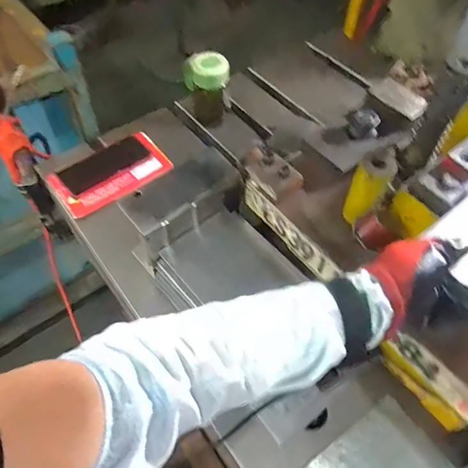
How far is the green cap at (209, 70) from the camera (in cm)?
75.1
